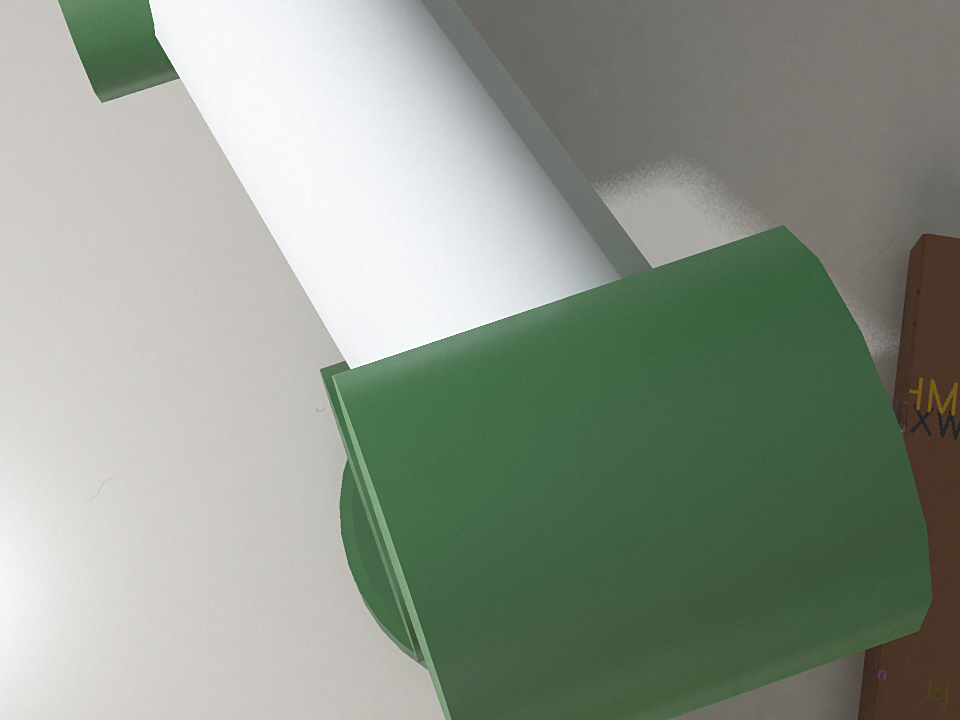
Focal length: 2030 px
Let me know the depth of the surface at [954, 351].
The depth of the surface at [954, 351] is 0.638 m.
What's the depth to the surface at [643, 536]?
The depth of the surface at [643, 536] is 0.347 m.
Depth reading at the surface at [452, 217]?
The distance between the lens and the surface at [452, 217] is 0.395 m.
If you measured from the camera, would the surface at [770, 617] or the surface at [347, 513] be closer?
In the depth comparison of the surface at [770, 617] and the surface at [347, 513], the closer one is the surface at [770, 617].
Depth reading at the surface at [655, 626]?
The camera sees the surface at [655, 626] at a depth of 0.351 m.
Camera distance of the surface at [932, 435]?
The distance from the camera to the surface at [932, 435] is 0.631 m.
